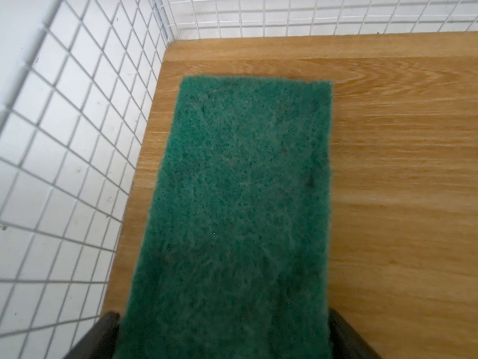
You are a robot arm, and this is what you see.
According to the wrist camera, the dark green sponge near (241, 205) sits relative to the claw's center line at 1.3 inches up.
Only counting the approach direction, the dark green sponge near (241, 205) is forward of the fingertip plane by 0.9 inches.
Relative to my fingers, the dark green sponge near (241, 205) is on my right.
